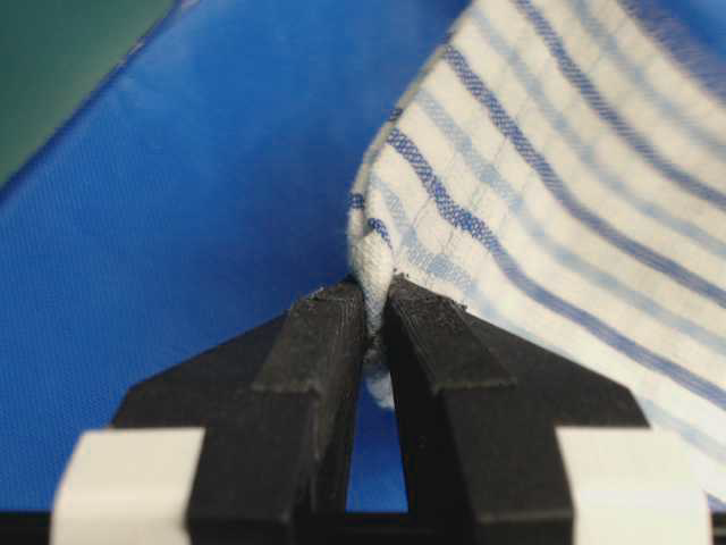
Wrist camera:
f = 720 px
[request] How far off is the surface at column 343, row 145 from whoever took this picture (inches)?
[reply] I'd estimate 8.8 inches.
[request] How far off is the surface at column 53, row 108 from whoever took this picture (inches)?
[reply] I'd estimate 9.0 inches.
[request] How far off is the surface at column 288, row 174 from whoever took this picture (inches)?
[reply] I'd estimate 8.7 inches.
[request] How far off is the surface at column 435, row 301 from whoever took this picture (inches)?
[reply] I'd estimate 5.1 inches.
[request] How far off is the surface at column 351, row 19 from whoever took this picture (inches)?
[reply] I'd estimate 9.5 inches.
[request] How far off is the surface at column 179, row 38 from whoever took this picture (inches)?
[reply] I'd estimate 9.4 inches.
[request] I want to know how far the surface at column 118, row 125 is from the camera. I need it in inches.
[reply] About 8.9 inches.
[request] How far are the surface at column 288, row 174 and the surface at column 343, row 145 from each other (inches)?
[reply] Close to 0.8 inches.
